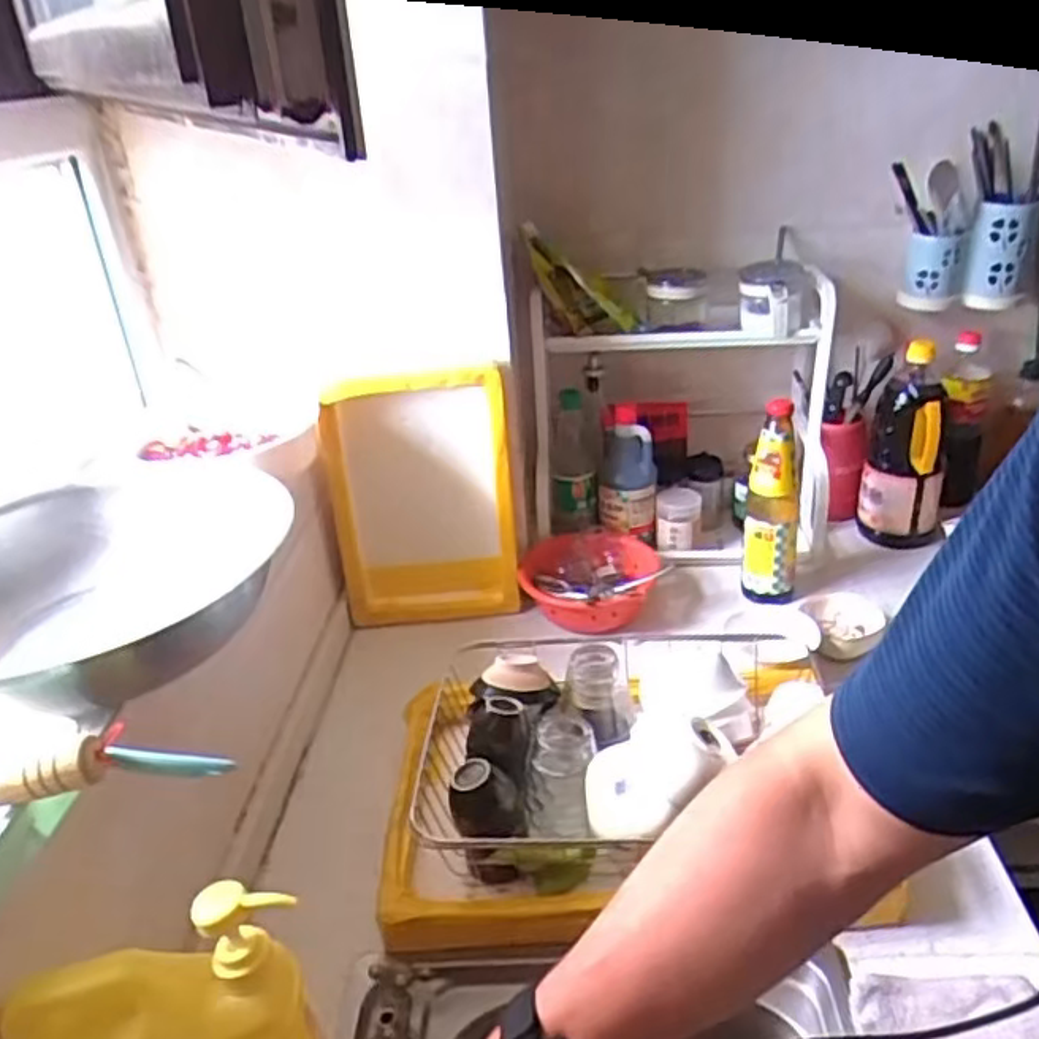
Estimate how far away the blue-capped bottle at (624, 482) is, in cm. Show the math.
Endpoints: (631, 423), (626, 533)
Real size ≈ 15.9 cm
Size in the image = √((631 - 626)² + (533 - 423)²) = 110 px
Focal length ≈ 880 px
Depth = focal length × real size / size in the image = 880 × 15.9 / 110 = 127.2 cm
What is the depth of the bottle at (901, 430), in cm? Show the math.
Endpoints: (909, 341), (896, 549)
Real size ≈ 30.0 cm
Size in the image = √((909 - 896)² + (549 - 341)²) = 208 px
Depth = focal length × real size / size in the image = 880 × 30.0 / 208 = 126.9 cm
